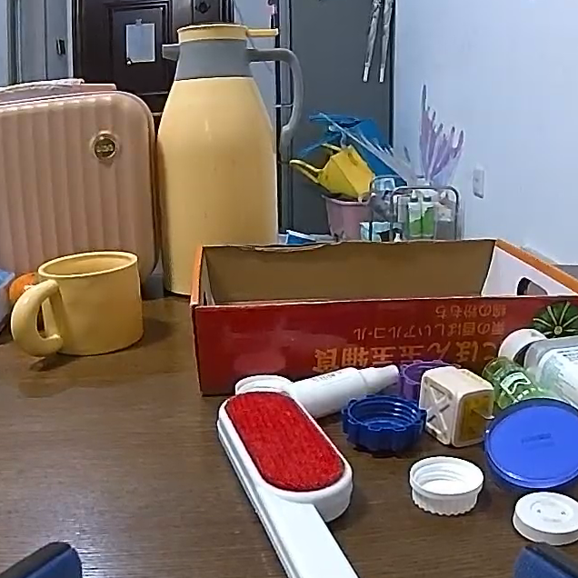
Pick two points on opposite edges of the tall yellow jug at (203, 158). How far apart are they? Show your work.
Real size ≈ 13.5 cm
Endpoints: (157, 155), (276, 164)
Apparent size = √((276 − 157)² + (164 − 155)²) = 119 px
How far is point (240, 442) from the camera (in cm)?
38.7
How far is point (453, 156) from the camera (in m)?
2.318
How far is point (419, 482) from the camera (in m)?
0.367
